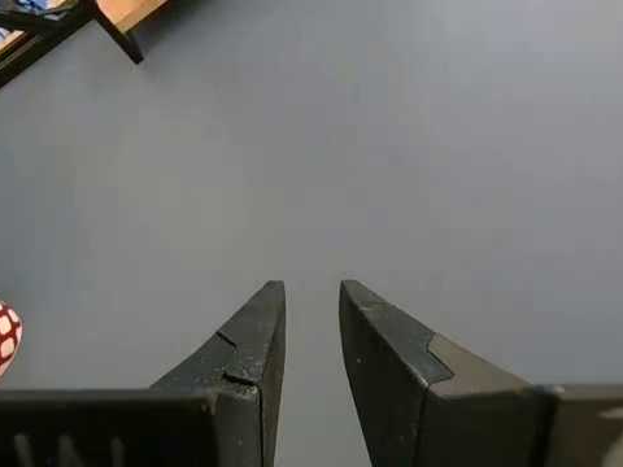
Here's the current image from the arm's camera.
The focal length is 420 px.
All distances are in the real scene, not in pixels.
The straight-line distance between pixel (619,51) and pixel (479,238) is fourteen centimetres.
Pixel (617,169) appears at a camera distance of twenty-two centimetres.
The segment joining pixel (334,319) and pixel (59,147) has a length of thirty-seven centimetres.
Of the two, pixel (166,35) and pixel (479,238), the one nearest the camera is pixel (479,238).
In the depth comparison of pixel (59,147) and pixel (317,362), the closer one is pixel (317,362).
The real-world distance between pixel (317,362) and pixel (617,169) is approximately eighteen centimetres.
